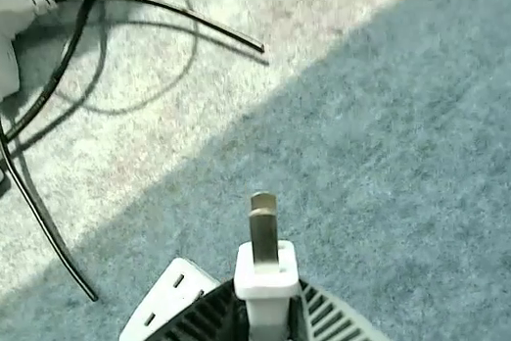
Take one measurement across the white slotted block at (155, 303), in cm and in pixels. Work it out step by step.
True size ≈ 4.4 cm
Opposite edges: (126, 325), (201, 269)
Apparent size = √((201 - 126)² + (325 - 269)²) = 94 px
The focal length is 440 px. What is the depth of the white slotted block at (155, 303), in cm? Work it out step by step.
Depth = focal length × true size / apparent size = 440 × 4.4 / 94 = 20.6 cm
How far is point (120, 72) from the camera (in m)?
0.261
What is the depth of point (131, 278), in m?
0.233
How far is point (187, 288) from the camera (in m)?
0.210
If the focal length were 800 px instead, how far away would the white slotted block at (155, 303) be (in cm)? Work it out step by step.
Depth = focal length × true size / apparent size = 800 × 4.4 / 94 = 37.4 cm
